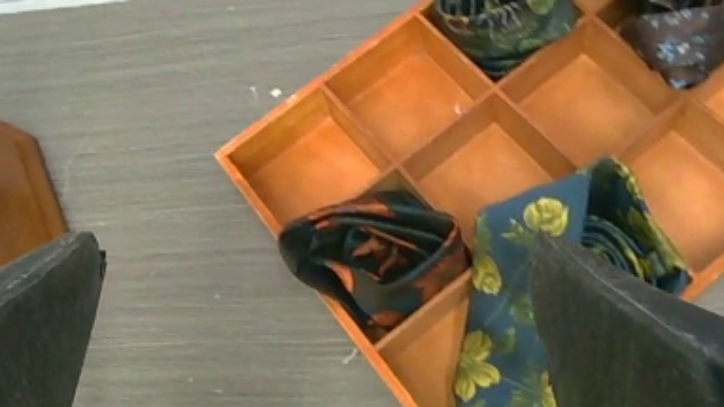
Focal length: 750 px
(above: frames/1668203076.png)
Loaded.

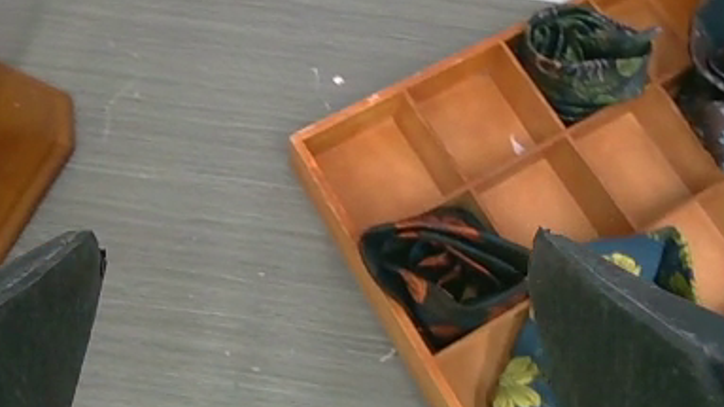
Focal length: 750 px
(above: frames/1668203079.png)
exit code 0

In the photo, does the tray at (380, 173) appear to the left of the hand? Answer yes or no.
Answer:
No
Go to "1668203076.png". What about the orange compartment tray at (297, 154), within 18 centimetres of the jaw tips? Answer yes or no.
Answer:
No
